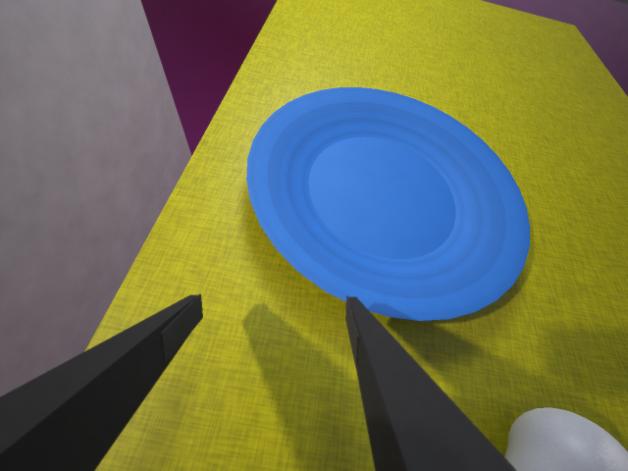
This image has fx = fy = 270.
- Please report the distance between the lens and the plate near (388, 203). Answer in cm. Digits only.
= 21.8
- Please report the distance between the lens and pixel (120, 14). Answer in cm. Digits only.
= 54.5
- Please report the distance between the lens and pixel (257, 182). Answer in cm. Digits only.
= 18.8
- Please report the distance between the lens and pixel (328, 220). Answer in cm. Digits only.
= 20.2
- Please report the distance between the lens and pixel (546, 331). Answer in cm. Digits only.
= 18.8
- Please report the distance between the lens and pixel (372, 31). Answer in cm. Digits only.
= 37.0
